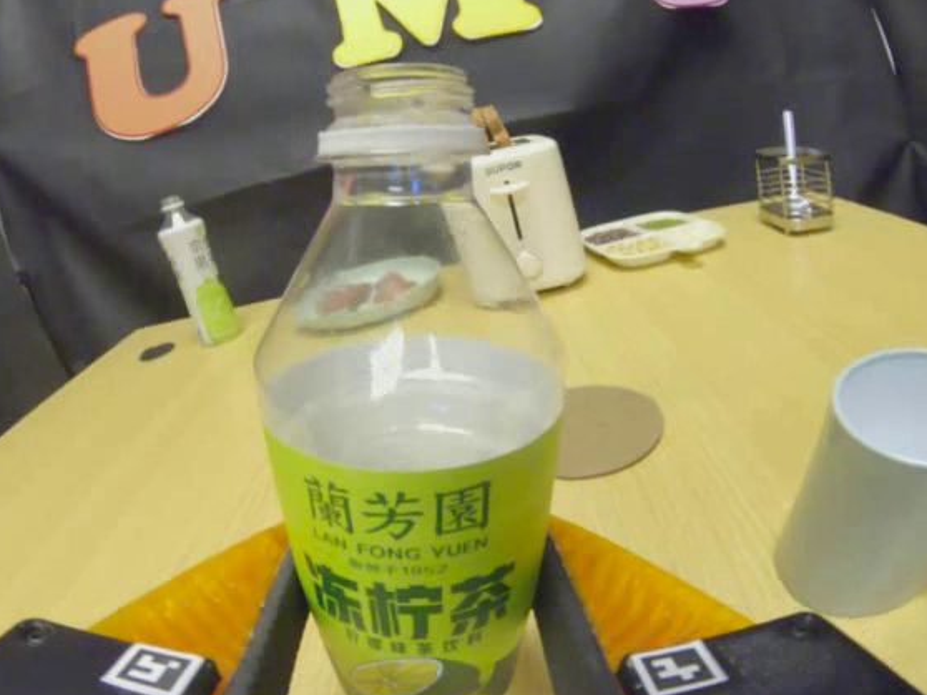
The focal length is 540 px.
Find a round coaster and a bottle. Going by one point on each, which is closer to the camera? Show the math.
Round coaster: pixel (613, 414), depth ≈ 29.2 cm
Bottle: pixel (406, 356), depth ≈ 9.0 cm
Depths: 9.0 < 29.2
Closer: bottle
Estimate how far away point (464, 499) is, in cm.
8.8
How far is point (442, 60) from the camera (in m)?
0.738
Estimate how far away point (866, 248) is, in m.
0.438
